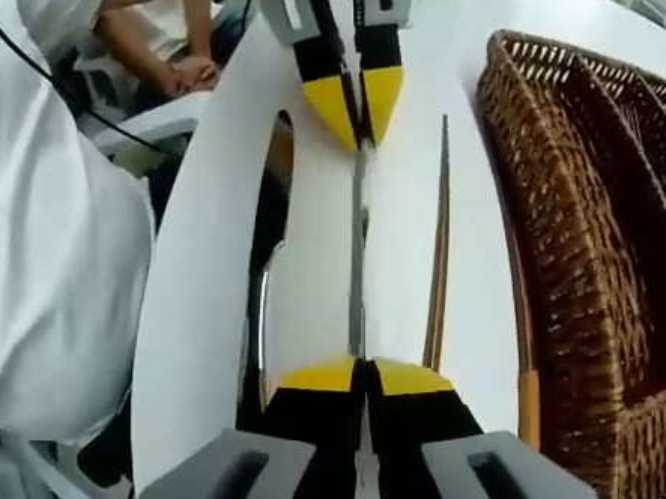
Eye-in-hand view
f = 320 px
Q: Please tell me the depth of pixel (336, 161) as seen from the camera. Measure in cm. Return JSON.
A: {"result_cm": 18.8}
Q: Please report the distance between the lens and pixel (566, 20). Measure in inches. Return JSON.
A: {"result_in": 10.9}
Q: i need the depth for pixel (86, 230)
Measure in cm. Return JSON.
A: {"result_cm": 21.0}
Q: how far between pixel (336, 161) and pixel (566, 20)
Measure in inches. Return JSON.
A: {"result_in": 17.5}
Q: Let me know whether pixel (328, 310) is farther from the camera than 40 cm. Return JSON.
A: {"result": false}
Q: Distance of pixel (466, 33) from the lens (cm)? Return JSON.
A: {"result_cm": 24.8}
